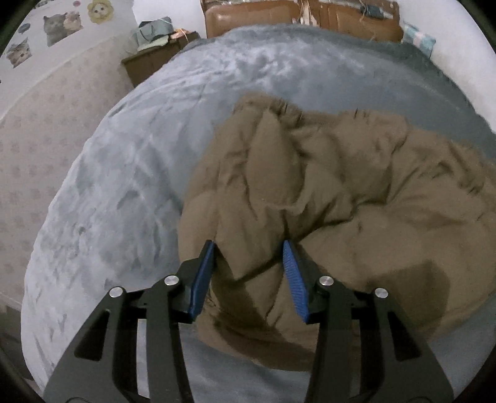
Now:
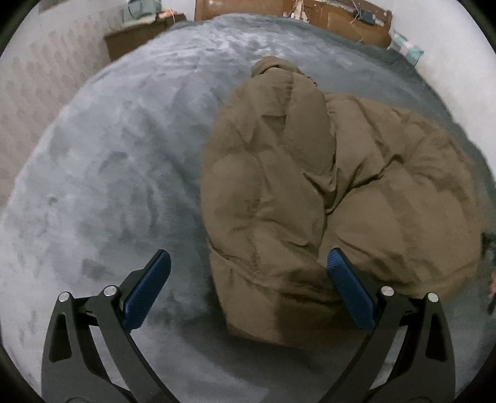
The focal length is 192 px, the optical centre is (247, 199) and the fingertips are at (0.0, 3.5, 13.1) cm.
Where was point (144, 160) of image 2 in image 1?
[152, 198]
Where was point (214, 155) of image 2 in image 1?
[192, 195]
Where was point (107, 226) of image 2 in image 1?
[123, 255]
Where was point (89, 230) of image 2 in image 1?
[110, 257]
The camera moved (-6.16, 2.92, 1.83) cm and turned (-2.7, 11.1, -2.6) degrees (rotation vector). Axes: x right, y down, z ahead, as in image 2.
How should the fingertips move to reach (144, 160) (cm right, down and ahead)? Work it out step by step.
Match in image 1: (152, 198)
Lens distortion: large, but it has little effect on this depth
Corrected for the turn = (152, 198) rotated by (2.7, -11.1, 2.6) degrees = (100, 182)
Parallax in x = 100 − 144 = -44 px
Pixels from centre = 100 − 247 = -147 px
Depth = (focal length × move right − pixels from centre × move ahead) ÷ parallax = (192 × (-6.16) − (-147) × 1.83) ÷ (-44) = (-1182.72 − (-269.01)) ÷ (-44) = -913.71 ÷ (-44) = 20.8 cm
Right of the camera ≈ -12.8 cm
Down from the camera ≈ -4.8 cm
From the fingertips = (right, down, depth) − fingertips = (-12.8, -4.8, 20.8) − (0.0, 3.5, 13.1) = (-12.8, -8.3, 7.7) cm
Would the fingertips close on that exact spot? no
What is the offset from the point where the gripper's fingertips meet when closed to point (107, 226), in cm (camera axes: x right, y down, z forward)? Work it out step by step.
Match in image 1: (123, 255)
Lens distortion: too large to triangulate
Estimated depth ≈ 16.0 cm
Right of the camera ≈ -14.7 cm
Down from the camera ≈ 2.9 cm
From the fingertips = (right, down, depth) − fingertips = (-14.7, 2.9, 16.0) − (0.0, 3.5, 13.1) = (-14.7, -0.6, 2.9) cm
Would the fingertips close on that exact spot? no
